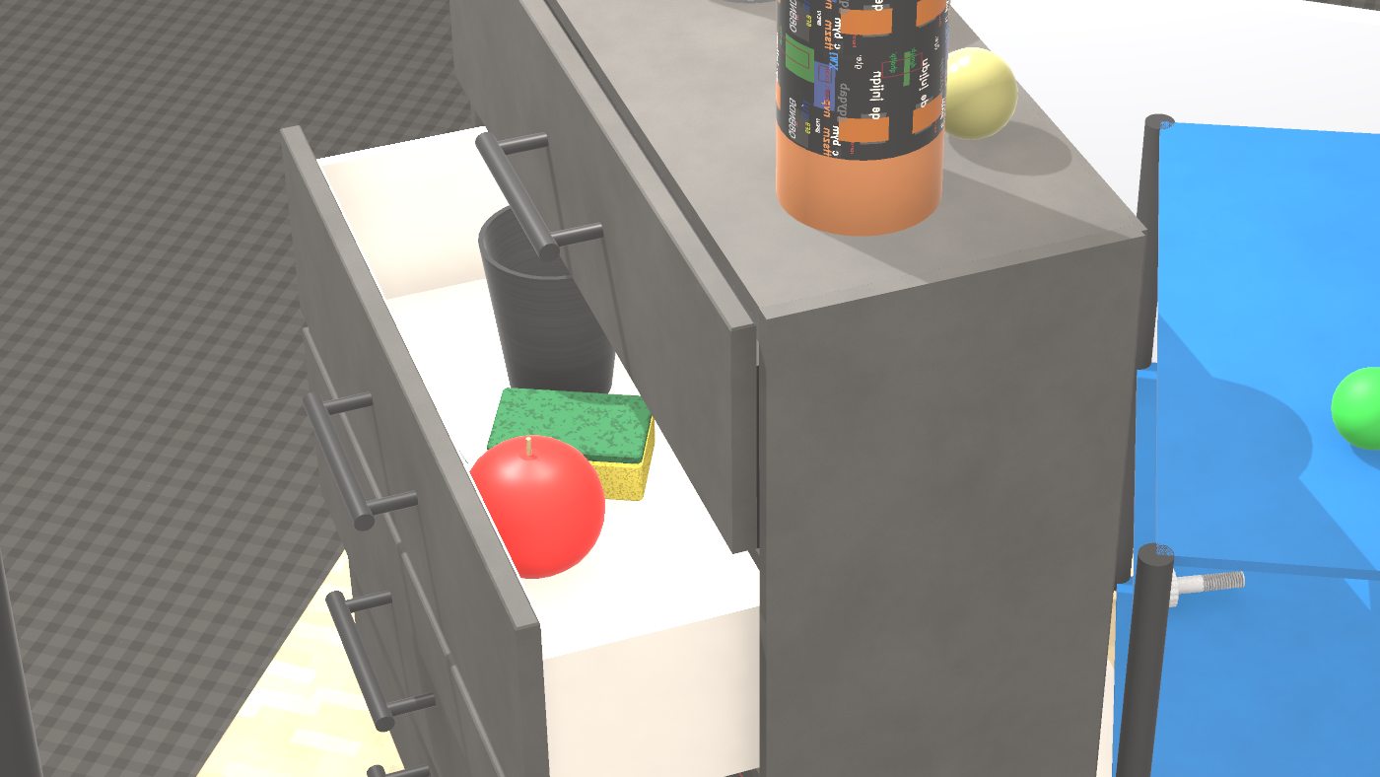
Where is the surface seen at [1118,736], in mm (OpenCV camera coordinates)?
(272, 221, 1866)

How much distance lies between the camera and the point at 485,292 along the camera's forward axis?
1768 millimetres

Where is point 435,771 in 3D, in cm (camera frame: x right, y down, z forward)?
(-15.0, 22.5, 172.7)

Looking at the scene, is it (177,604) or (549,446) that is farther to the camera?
(177,604)

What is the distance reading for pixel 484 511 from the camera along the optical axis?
140.1 centimetres

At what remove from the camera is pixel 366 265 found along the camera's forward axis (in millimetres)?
1568

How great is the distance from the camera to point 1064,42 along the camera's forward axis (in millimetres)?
2107

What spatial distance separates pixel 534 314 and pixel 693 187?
0.29 metres

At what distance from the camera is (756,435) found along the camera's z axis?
1.32 m

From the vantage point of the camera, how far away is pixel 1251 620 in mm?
1681

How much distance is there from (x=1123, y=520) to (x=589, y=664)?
26.65 inches

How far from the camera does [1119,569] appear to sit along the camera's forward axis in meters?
1.98

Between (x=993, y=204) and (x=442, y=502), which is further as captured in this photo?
(x=442, y=502)

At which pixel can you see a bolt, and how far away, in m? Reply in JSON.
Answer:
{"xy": [1204, 584], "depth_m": 1.685}

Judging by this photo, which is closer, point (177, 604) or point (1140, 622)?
point (1140, 622)

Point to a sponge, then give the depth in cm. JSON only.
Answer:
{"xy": [587, 429], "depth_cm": 160.4}

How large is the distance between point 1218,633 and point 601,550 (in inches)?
14.44

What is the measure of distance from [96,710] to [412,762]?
1.10 m

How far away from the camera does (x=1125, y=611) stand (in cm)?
196.1
